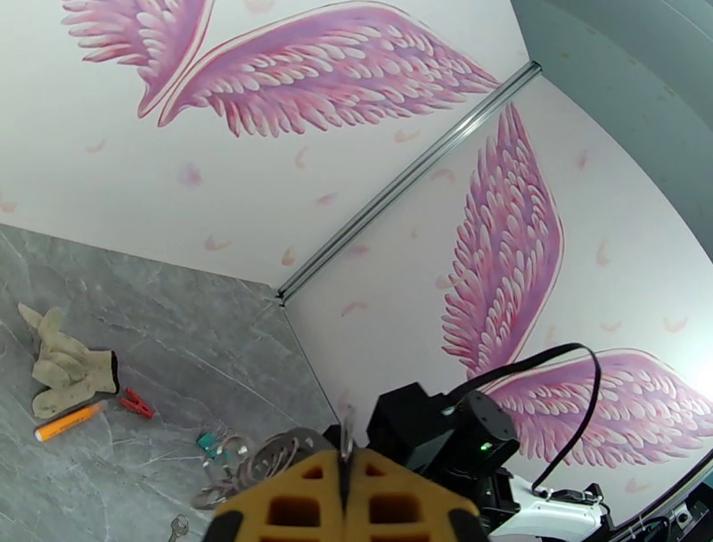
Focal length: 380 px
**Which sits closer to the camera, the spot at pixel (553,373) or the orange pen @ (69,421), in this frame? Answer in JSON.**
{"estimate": "orange pen @ (69,421)"}

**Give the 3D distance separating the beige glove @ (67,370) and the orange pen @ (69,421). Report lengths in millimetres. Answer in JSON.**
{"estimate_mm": 69}

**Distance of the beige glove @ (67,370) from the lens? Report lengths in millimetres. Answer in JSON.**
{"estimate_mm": 374}

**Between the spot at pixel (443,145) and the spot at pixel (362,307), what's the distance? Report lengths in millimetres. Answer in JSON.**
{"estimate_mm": 473}

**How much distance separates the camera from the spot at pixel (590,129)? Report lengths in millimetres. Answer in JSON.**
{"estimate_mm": 715}

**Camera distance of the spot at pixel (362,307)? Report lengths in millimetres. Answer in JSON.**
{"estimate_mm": 967}

